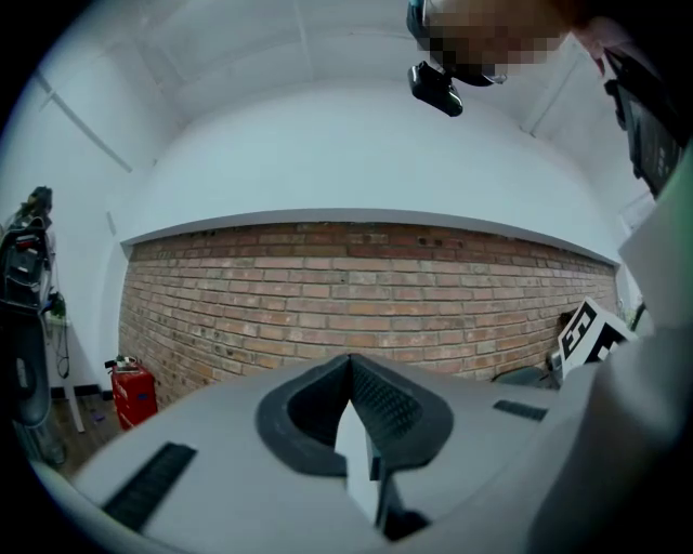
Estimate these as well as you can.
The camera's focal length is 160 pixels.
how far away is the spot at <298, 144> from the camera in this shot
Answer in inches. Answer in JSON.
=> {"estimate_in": 26.2}
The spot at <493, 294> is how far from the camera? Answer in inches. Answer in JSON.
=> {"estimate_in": 23.1}
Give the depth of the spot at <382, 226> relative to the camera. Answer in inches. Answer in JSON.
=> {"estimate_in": 26.9}
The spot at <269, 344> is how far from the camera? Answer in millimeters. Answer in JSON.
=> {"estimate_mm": 579}
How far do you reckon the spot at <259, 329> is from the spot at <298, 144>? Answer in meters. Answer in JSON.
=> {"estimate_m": 0.882}
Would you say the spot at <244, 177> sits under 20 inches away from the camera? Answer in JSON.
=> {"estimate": false}
